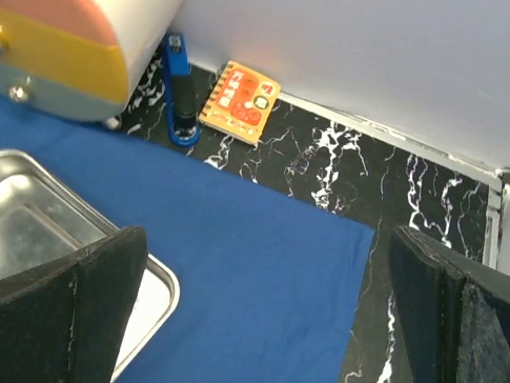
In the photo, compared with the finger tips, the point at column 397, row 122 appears higher.
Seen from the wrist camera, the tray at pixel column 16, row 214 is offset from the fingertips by 27.5cm left.
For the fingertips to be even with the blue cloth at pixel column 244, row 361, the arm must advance 5.2cm.
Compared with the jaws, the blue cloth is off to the left.
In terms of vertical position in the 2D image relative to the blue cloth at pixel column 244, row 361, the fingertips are further up.
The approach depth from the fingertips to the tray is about 17.4cm.
